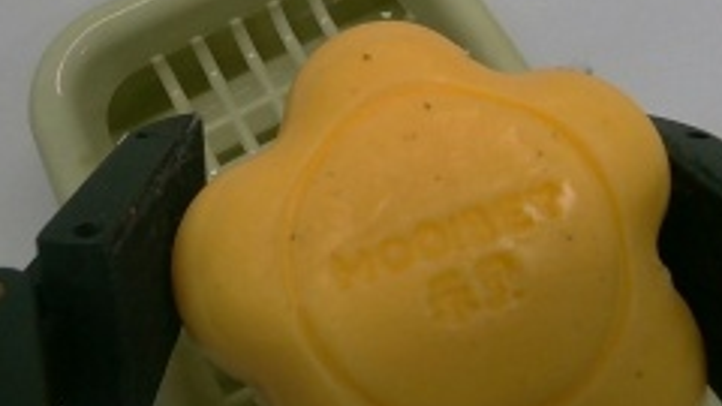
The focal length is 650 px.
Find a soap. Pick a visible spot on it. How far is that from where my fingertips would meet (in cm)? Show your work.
Where the fingertips would meet: at (402, 157), depth: about 11.2 cm
Soap: at (425, 290), depth: about 6.6 cm
Ahead = object depth - fingertip depth = 6.6 - 11.2 = -4.6 cm
Right of the fingertips: about -0.2 cm
Down from the fingertips: about 1.1 cm
Distance = sqrt(ahead^2 + right^2 + down^2) = sqrt((-4.6)^2 + (-0.2)^2 + 1.1^2) = 4.7 cm
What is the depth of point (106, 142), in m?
0.123
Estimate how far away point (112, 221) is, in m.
0.069
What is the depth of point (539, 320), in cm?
6.6
